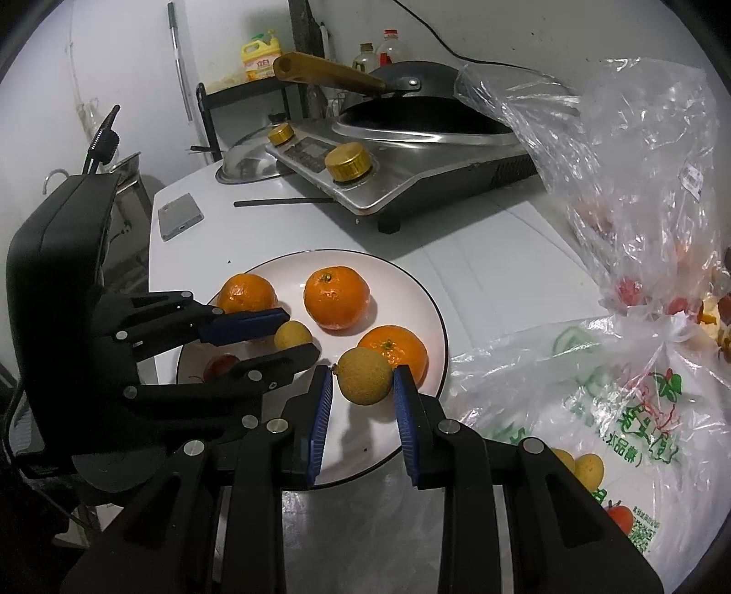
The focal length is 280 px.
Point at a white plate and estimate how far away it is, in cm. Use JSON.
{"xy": [361, 440], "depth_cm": 14.1}
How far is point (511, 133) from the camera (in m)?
0.26
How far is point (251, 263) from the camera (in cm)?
28.0
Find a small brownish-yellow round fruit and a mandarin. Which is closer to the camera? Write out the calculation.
Small brownish-yellow round fruit: at (364, 372), depth ≈ 11.3 cm
Mandarin: at (336, 294), depth ≈ 17.5 cm
Compare the depths: 11.3 < 17.5
Answer: small brownish-yellow round fruit
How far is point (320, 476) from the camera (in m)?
0.12
